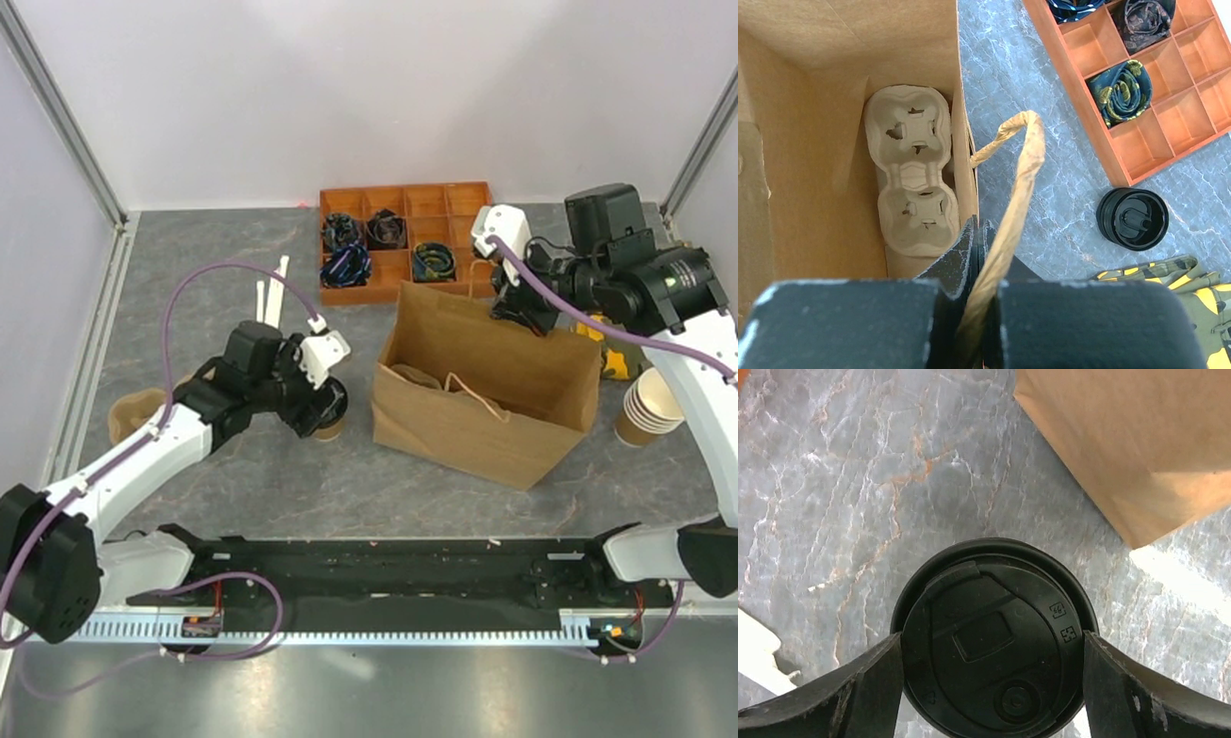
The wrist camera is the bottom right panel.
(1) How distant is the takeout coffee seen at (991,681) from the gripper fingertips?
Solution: 1.6 cm.
